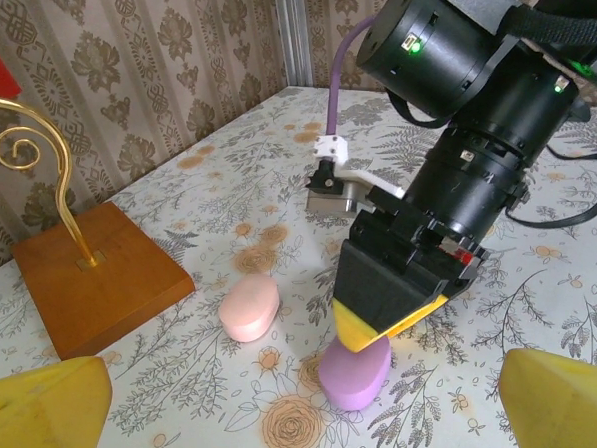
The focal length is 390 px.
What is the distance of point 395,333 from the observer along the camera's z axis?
275 mm

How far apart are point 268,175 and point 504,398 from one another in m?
0.460

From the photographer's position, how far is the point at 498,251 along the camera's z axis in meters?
0.355

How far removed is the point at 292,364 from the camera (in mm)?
289

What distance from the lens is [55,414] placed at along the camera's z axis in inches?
2.89

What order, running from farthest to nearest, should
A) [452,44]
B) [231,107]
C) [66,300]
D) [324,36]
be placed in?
1. [324,36]
2. [231,107]
3. [66,300]
4. [452,44]

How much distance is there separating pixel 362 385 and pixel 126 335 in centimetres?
20.9

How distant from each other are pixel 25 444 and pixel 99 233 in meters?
0.409

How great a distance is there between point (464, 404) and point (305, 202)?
0.907 ft

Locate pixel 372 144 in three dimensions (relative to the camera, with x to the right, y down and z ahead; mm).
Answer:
(106, -114, 560)

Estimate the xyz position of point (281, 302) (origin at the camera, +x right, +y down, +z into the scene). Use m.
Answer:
(-0.015, 0.069, 0.340)

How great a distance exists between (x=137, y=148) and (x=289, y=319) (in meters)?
0.394

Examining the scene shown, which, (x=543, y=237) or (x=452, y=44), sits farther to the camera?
(x=543, y=237)

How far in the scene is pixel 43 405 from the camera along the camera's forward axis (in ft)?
0.229

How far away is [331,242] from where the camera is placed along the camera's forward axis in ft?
1.302

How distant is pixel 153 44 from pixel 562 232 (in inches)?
22.33

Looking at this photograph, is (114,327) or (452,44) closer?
(452,44)

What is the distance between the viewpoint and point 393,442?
23.5cm

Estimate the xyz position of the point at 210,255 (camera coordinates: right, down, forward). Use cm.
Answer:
(-9.2, 3.3, 40.5)

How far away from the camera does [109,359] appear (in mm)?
313

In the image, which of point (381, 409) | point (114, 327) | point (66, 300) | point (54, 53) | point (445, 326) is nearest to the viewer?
point (381, 409)

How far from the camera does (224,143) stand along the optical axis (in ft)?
2.074
